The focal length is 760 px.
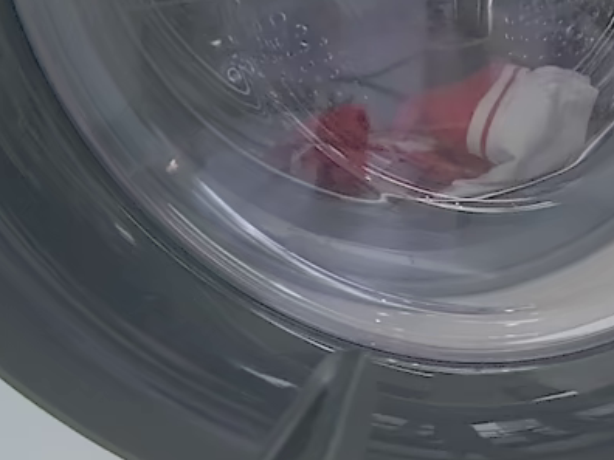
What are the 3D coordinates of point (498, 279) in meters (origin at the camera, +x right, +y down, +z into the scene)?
(0.093, 0.025, 0.367)

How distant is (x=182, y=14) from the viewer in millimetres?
360

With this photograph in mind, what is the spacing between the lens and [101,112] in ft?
1.14

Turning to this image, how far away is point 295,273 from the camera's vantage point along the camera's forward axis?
1.232 ft

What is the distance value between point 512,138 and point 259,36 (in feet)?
0.47

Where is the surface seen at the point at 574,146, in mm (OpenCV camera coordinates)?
(145, -46, 403)

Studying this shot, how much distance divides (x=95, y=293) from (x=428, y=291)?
14.2cm

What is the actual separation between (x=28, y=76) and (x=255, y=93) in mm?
100

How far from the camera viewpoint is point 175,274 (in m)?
0.35

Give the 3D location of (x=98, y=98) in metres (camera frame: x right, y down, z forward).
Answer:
(-0.081, -0.053, 0.345)

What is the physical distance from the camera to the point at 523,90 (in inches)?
16.07

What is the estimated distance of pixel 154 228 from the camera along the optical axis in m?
0.36

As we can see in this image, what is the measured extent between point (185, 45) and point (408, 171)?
125 millimetres

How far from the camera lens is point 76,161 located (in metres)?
0.34

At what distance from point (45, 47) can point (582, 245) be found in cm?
24.4

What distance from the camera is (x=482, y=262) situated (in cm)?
36.9

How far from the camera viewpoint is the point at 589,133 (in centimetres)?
39.7
